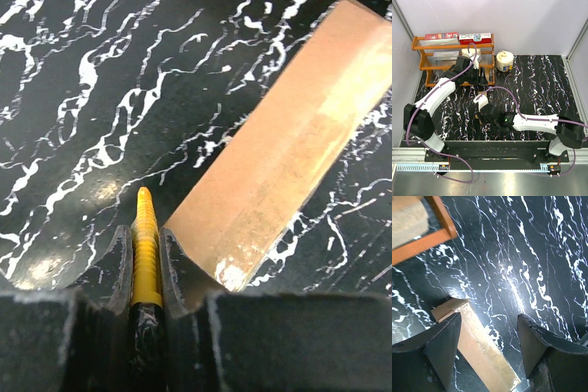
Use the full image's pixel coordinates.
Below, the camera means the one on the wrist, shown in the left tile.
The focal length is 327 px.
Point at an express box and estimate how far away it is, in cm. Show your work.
Pixel: (291, 151)
Endpoints: (253, 111), (329, 168)
Size in pixels = √((329 - 253)² + (168 - 111)²) = 95 px
Actual size ≈ 5.0 cm
Distance from the camera = focal length × actual size / size in pixels = 327 × 5.0 / 95 = 17.2 cm
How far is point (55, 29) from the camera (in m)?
0.299
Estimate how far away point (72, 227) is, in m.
0.272
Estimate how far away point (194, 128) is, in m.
0.275
